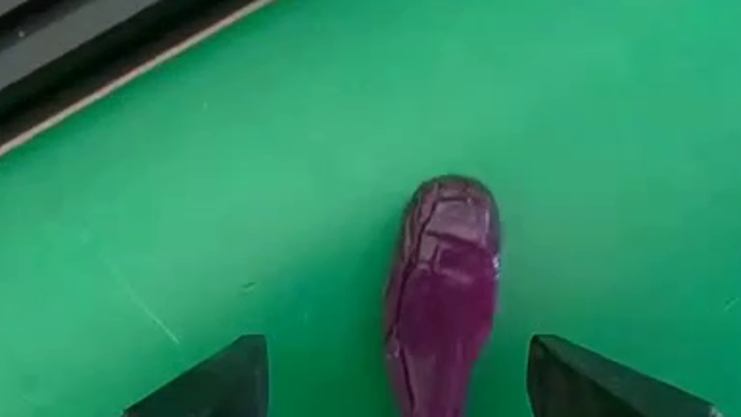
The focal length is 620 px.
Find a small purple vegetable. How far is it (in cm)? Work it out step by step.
Pixel: (444, 269)
Endpoints: (386, 315), (487, 339)
Apparent size = √((487 - 386)² + (339 - 315)²) = 104 px
Actual size ≈ 1.9 cm
Depth = focal length · actual size / apparent size = 620 · 1.9 / 104 = 11.3 cm
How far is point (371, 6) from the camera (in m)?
0.14
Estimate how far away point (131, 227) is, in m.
0.13
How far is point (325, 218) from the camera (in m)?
0.13
